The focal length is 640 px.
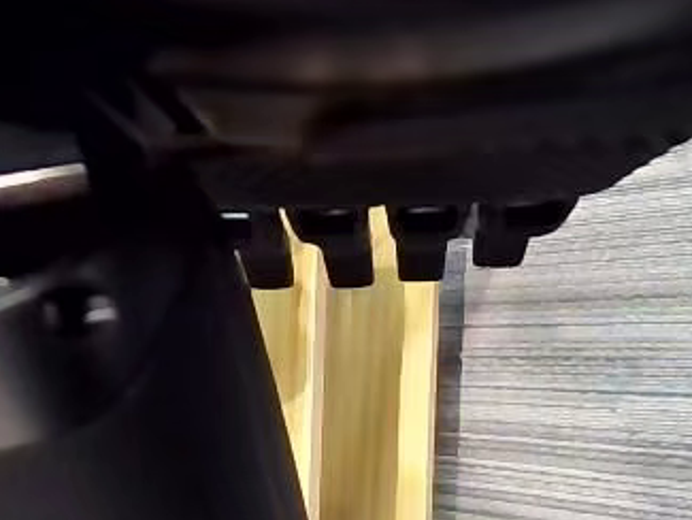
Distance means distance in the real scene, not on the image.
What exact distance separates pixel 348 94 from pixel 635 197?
57.3 centimetres

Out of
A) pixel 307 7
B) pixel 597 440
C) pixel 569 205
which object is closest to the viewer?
pixel 307 7

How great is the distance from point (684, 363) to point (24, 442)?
1.864 ft

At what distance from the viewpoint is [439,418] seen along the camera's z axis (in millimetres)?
625

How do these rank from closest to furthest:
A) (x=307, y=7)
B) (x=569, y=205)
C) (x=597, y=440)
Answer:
(x=307, y=7), (x=569, y=205), (x=597, y=440)

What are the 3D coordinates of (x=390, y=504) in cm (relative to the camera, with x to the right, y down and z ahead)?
(4.0, 21.2, 53.3)

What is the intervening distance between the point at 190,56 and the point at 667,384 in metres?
0.565

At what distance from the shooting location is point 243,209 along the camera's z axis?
74 mm

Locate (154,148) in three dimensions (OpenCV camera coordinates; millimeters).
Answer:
(-16, -9, 55)

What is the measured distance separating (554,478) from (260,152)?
1.891 ft

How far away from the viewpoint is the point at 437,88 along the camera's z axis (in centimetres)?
5.1

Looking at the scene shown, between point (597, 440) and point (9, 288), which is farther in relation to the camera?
point (597, 440)

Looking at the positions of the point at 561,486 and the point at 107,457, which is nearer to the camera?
the point at 107,457

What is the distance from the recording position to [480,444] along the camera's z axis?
59.8 centimetres

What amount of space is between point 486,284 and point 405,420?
16.5 centimetres

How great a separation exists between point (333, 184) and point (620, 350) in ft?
1.788

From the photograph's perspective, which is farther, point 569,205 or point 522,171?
point 569,205

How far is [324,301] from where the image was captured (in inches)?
15.99

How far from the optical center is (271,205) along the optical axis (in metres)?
0.072

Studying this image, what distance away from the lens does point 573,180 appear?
7.0cm

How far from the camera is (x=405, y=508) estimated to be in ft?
1.739

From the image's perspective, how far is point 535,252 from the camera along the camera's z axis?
1.980 feet

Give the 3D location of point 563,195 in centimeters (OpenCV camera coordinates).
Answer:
(2.5, -0.7, 7.5)
